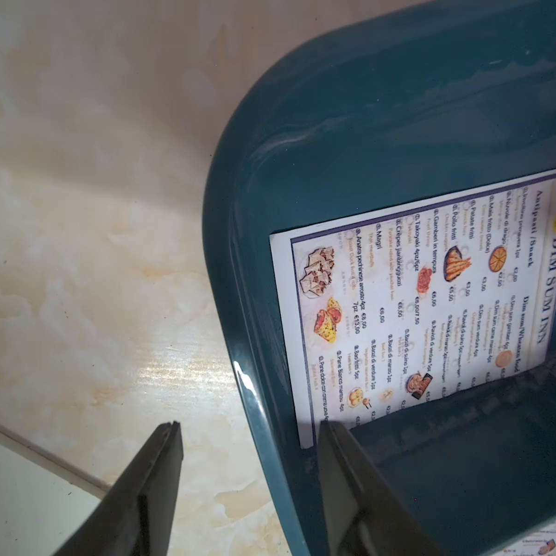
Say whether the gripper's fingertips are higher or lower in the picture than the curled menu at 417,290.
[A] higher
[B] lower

B

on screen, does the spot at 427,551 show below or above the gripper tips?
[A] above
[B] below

B

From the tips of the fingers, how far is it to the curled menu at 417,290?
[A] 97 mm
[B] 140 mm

B

